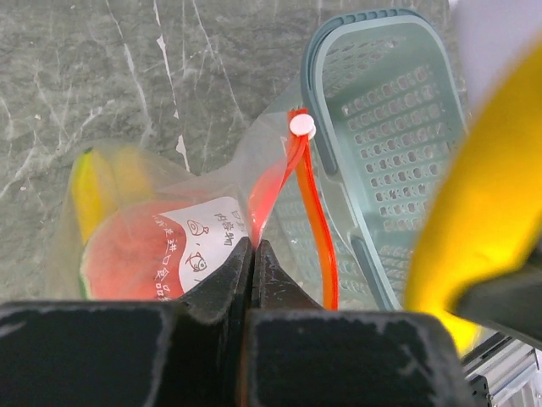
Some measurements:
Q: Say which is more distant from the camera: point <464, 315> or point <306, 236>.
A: point <306, 236>
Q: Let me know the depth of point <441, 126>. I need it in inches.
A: 14.8 in
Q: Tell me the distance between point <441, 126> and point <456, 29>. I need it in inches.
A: 17.6 in
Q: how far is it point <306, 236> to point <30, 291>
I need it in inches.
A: 10.9 in
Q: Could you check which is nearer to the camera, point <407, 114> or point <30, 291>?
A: point <30, 291>
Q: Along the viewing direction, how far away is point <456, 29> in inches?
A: 26.6 in
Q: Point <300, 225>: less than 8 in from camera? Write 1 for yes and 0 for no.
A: 0
